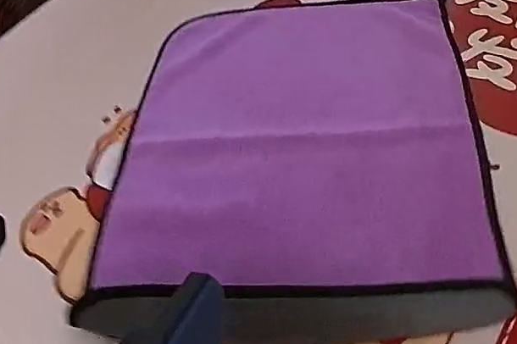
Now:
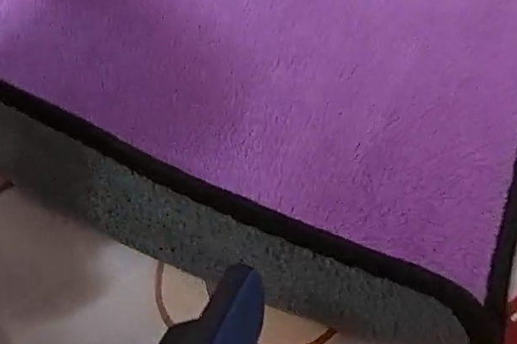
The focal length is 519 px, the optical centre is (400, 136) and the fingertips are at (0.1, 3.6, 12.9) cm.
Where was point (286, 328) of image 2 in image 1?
[431, 342]
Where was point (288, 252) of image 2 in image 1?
[413, 300]
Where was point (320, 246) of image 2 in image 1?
[427, 289]
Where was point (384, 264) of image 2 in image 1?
[468, 283]
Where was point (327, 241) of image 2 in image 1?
[429, 285]
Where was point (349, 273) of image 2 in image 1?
[446, 295]
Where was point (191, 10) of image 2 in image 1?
[289, 213]
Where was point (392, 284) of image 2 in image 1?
[475, 289]
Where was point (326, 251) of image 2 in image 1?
[431, 289]
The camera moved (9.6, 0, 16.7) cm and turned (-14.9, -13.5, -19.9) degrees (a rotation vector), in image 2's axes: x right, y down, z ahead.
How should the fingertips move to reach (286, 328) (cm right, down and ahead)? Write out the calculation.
Match in image 1: (431, 342)
Lens distortion: large, but it has little effect on this depth
Without the rotation = (431, 342) rotated by (14.9, 13.5, 19.9) degrees = (502, 222)
Shift in x = 502 - 286 = 216 px
Pixels from centre = 502 - 400 = 102 px
Depth = (focal length × move right - pixels from centre × move ahead) / shift = (519 × 9.6 - 102 × 16.7) / 216 = (4982.4 - 1703.4) / 216 = 3279 / 216 = 15.2 cm
Right of the camera ≈ -3.6 cm
Down from the camera ≈ 6.0 cm
From the fingertips = (right, down, depth) - fingertips = (-3.6, 6.0, 15.2) - (0.1, 3.6, 12.9) = (-3.7, 2.4, 2.3) cm
Between the fingers? no
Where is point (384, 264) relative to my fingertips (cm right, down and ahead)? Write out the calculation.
Match in image 1: (468, 283)
Lens distortion: small
Without the rotation = (468, 283) rotated by (14.9, 13.5, 19.9) degrees = (558, 186)
Shift in x = 558 - 384 = 174 px
Pixels from centre = 558 - 400 = 158 px
Depth = (focal length × move right - pixels from centre × move ahead) / shift = (519 × 9.6 - 158 × 16.7) / 174 = (4982.4 - 2638.6) / 174 = 2343.8 / 174 = 13.5 cm
Right of the camera = (x - centre x) × depth / focal length = (384 - 400) × 13.5 / 519 = -0.4 cm
Down from the camera = (y - centre y) × depth / focal length = (264 - 136) × 13.5 / 519 = 3.3 cm
From the fingertips = (right, down, depth) - fingertips = (-0.4, 3.3, 13.5) - (0.1, 3.6, 12.9) = (-0.5, -0.3, 0.6) cm
Between the fingers? maybe
